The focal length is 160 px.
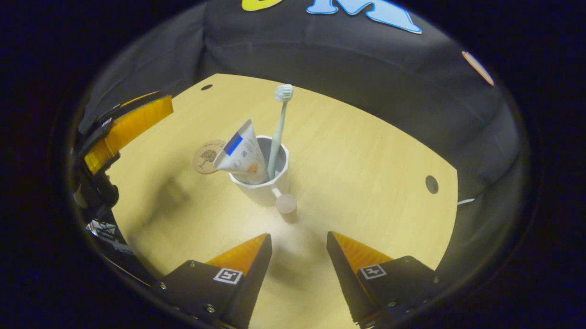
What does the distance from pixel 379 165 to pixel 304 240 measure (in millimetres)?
216

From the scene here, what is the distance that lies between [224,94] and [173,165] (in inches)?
13.44

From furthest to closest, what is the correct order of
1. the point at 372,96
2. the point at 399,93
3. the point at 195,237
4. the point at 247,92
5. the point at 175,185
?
the point at 247,92 > the point at 372,96 > the point at 399,93 > the point at 175,185 > the point at 195,237

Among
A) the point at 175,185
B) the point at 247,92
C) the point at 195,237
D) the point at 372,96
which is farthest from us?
the point at 247,92

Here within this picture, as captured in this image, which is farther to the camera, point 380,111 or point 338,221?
point 380,111

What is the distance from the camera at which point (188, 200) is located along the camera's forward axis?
256 millimetres

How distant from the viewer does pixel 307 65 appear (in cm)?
43.7

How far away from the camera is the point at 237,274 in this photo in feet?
0.206

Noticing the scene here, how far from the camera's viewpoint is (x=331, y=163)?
11.29 inches

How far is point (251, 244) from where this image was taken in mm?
115

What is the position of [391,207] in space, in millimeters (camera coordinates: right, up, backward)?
(172, -79, -222)

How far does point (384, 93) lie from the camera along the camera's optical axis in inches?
14.12

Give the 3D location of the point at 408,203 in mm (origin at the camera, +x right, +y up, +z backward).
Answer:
(217, -74, -222)

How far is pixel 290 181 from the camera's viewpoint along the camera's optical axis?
269mm

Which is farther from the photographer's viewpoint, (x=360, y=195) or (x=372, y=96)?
(x=372, y=96)

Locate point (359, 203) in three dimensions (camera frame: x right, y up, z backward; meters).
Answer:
(0.112, -0.070, -0.234)

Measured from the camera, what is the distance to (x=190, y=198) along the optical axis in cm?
25.8

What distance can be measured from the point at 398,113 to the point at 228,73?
80.0cm

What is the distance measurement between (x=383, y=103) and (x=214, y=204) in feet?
1.742

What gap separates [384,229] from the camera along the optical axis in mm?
200

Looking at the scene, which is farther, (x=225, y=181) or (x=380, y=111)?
(x=380, y=111)

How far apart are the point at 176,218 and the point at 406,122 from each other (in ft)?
2.195

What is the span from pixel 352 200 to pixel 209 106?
51.8 cm
